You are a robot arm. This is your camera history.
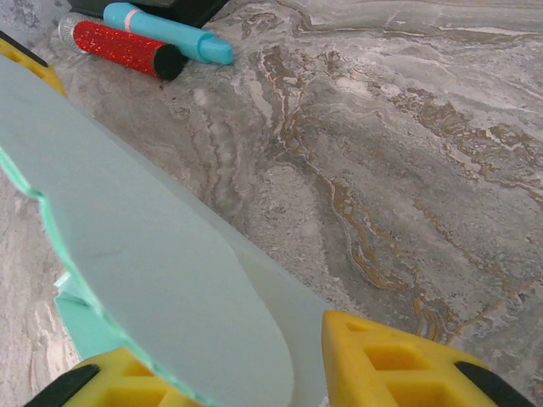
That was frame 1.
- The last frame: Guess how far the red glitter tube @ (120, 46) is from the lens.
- 0.387 metres
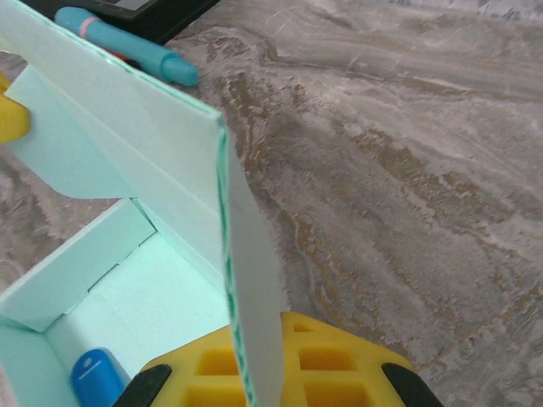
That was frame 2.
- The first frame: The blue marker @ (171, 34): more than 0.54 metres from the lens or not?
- nope
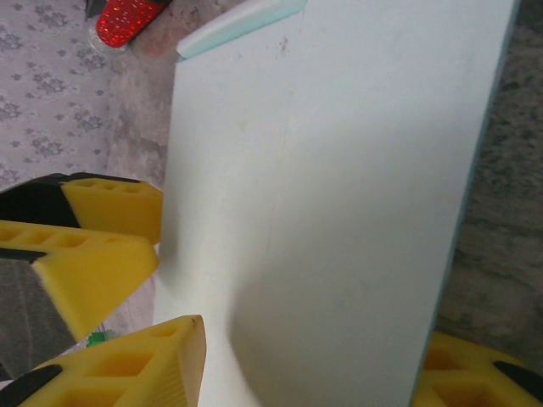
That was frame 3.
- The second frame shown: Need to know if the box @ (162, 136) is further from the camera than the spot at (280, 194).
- nope
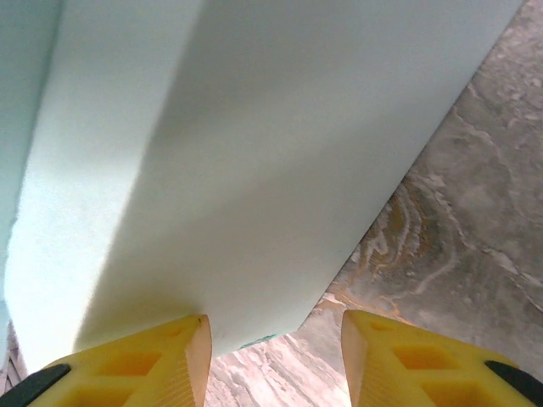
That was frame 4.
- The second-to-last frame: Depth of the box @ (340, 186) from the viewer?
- 0.067 metres
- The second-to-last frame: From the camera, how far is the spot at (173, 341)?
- 0.074 metres
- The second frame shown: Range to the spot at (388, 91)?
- 0.297 metres
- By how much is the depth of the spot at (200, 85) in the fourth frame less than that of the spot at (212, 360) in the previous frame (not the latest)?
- 0.059 metres
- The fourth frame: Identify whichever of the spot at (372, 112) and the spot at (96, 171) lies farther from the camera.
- the spot at (372, 112)
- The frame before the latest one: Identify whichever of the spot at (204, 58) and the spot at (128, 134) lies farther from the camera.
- the spot at (128, 134)
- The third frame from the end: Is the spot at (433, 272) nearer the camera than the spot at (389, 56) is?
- yep
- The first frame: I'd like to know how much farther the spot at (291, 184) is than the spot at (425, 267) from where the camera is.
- 0.060 metres
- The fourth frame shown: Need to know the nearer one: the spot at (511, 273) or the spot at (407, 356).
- the spot at (407, 356)
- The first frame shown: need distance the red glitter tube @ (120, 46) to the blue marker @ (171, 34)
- 0.068 metres
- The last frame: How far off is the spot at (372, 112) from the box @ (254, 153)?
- 0.038 metres
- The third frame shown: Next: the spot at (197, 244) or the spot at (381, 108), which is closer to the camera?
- the spot at (381, 108)
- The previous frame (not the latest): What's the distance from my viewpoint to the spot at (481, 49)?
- 0.047 metres
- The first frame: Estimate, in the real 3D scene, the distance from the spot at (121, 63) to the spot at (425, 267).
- 0.403 metres
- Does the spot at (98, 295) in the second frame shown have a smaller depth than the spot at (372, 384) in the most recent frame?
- nope
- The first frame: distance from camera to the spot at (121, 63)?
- 0.401 metres
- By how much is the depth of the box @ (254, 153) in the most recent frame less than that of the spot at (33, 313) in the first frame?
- 0.193 metres
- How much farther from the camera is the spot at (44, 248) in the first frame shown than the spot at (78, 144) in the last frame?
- 0.235 metres
